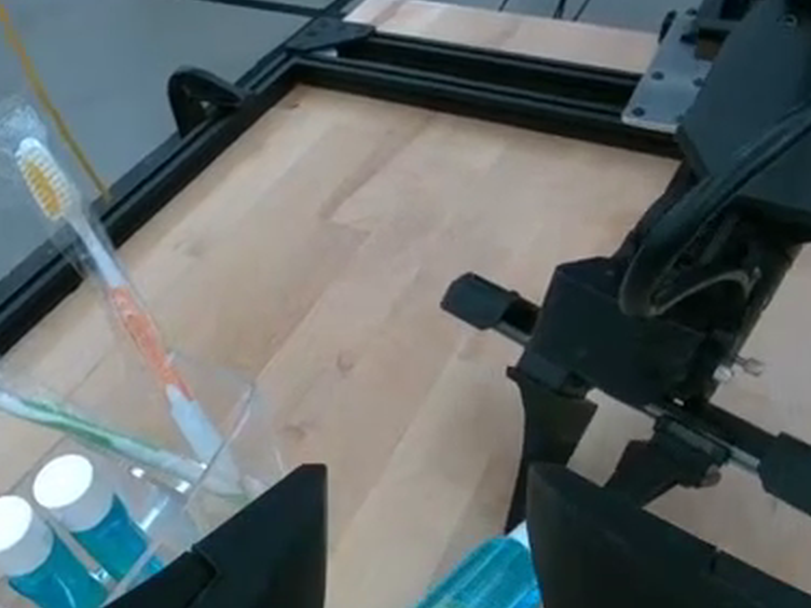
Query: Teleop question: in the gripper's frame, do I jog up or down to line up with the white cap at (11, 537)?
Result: Down
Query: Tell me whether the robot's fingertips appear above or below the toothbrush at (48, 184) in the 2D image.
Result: Below
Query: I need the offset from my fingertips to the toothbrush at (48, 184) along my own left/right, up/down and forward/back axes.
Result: Left: 127mm; up: 30mm; forward: 171mm
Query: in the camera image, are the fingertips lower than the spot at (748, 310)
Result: Yep
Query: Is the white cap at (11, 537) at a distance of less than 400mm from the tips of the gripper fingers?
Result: Yep
